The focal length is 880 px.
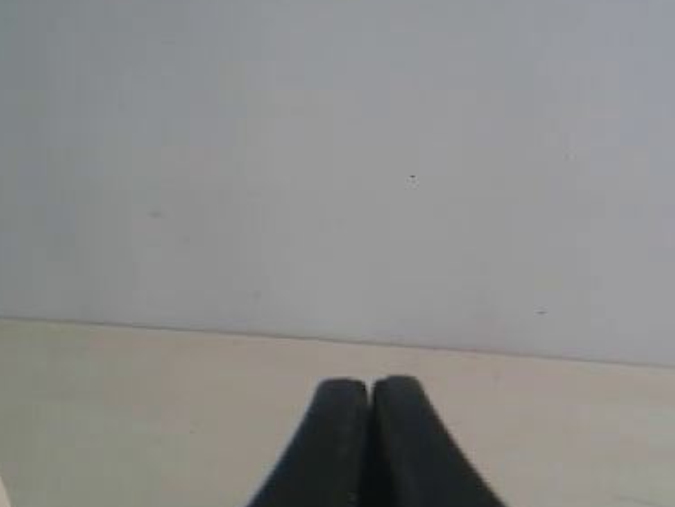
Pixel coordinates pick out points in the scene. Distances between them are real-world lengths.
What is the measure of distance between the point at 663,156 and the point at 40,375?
1.817 ft

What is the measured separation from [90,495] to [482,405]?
295mm

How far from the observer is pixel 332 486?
0.290ft

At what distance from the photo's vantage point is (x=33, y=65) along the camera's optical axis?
0.717 meters

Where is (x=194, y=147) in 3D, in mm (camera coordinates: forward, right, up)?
(711, -116, 85)

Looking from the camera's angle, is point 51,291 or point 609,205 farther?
point 51,291

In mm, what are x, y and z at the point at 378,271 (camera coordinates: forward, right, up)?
(719, 34, -14)

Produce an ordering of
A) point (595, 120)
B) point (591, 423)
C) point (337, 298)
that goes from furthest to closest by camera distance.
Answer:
point (337, 298), point (591, 423), point (595, 120)

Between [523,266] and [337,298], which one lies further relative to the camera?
[337,298]

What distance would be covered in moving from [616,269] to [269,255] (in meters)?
0.281

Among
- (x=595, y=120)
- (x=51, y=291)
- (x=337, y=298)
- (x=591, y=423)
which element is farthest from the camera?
(x=51, y=291)

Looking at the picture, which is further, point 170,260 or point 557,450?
point 170,260

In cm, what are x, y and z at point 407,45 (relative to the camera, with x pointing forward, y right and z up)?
(60.5, 4.9, 14.5)

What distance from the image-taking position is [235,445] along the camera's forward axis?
682 millimetres

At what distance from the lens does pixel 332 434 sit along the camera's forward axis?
0.323 feet

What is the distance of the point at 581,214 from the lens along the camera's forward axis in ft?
2.079

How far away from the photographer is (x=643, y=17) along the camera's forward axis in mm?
545

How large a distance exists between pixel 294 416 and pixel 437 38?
31.0 centimetres

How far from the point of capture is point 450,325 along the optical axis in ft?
2.381

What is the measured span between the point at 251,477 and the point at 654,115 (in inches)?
14.86

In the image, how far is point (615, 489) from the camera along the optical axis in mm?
590

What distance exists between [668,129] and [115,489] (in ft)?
1.529

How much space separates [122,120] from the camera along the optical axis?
0.719m
